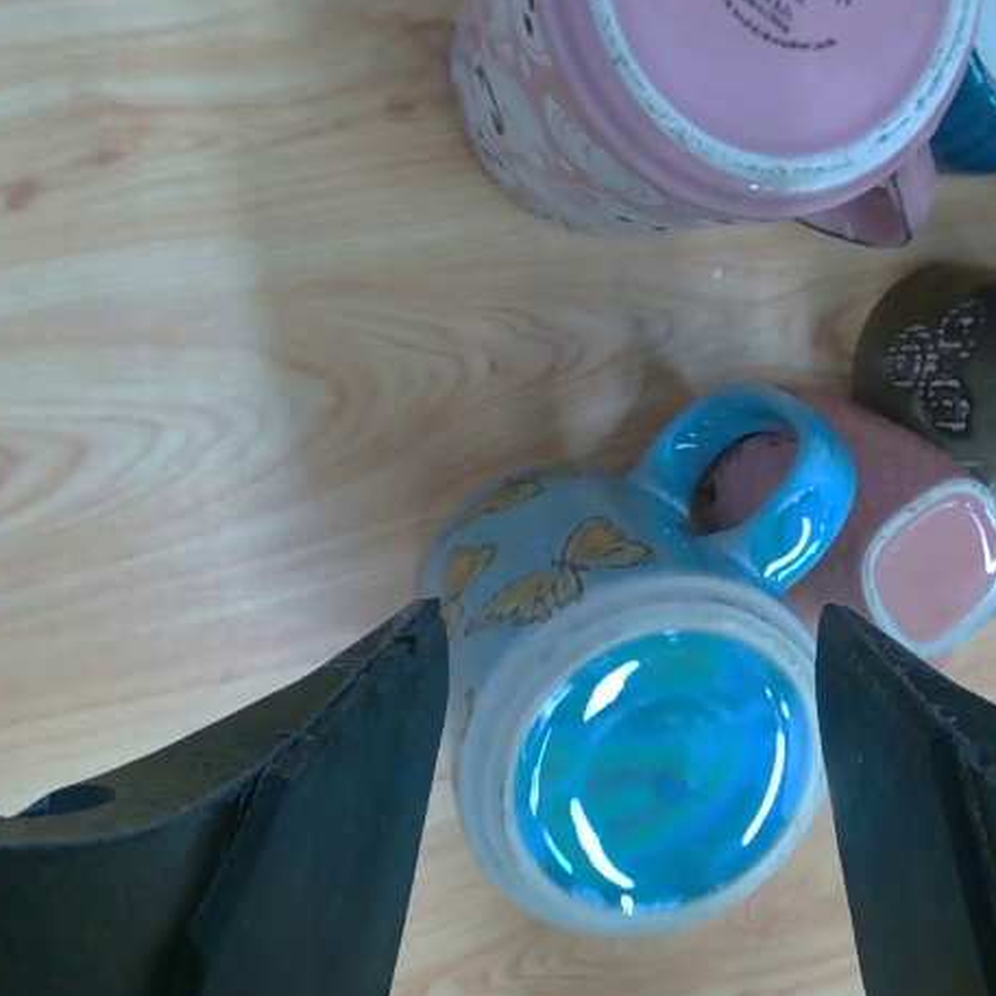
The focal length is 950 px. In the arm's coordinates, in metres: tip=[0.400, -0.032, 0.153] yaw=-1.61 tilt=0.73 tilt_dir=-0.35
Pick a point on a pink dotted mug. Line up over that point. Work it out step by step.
Pink dotted mug: pixel (681, 103)
Where the gripper would land: (555, 537)
Offset right in the image: about 0.014 m
Offset up in the image: about 0.083 m
Image right, in the arm's axes = (cos(yaw), sin(yaw)) = (cos(-1.61), sin(-1.61)) = (-0.039, -0.999)
Image up, in the arm's axes = (-sin(yaw), cos(yaw)) = (0.999, -0.039)
Move = offset right * image right + offset up * image up = 0.014 * (-0.039, -0.999) + 0.083 * (0.999, -0.039) = (0.082, -0.017) m
Target = tip + move = (0.400, -0.032) + (0.082, -0.017) = (0.482, -0.049) m
Length of the move = sqrt(0.082^2 + (-0.017)^2) = 0.084 m
Lined up already (within 0.02 m)? 0.084 >= 0.02, so no
